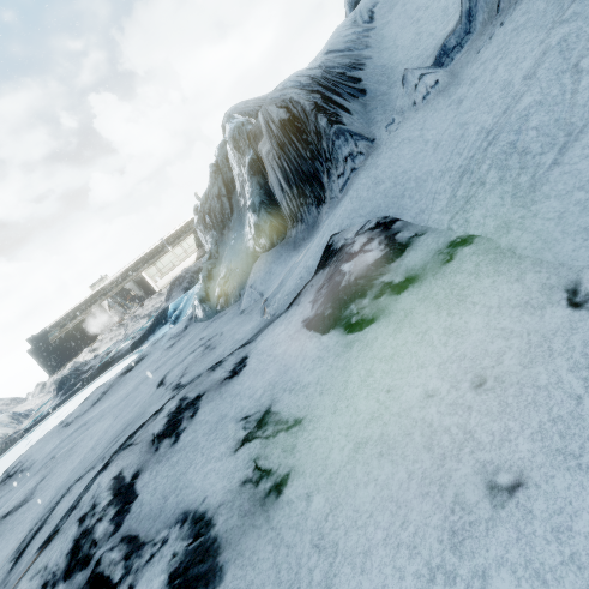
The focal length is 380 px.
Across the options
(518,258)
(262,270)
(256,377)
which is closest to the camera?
(518,258)

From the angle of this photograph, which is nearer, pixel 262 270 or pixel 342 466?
pixel 342 466

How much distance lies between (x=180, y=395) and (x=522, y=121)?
4669 millimetres

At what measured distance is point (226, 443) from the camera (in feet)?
10.6

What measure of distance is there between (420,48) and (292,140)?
2.93 m

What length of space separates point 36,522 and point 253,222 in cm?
713

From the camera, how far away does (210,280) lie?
1161 centimetres

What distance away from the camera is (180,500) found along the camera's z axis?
9.50 feet

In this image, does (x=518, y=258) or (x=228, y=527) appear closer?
(x=228, y=527)

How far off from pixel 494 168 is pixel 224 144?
1111 cm

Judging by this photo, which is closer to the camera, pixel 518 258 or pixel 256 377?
pixel 518 258

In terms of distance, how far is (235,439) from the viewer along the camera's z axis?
3182mm

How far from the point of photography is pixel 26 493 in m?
7.73

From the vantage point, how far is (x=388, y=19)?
370 inches

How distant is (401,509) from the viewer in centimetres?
193

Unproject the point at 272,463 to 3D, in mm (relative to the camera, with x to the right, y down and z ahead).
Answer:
(-156, 1166, 2723)

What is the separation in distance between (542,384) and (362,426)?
106cm

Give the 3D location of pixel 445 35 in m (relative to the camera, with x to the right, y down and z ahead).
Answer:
(2.50, -4.32, 6.26)

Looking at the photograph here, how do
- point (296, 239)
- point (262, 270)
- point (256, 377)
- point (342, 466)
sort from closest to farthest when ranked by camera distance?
point (342, 466), point (256, 377), point (296, 239), point (262, 270)

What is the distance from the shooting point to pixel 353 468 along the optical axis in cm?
231

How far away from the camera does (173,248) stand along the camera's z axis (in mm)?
42744

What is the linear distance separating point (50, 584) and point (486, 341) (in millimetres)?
3702

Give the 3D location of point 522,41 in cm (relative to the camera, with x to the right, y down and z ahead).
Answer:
(259, -289, 432)
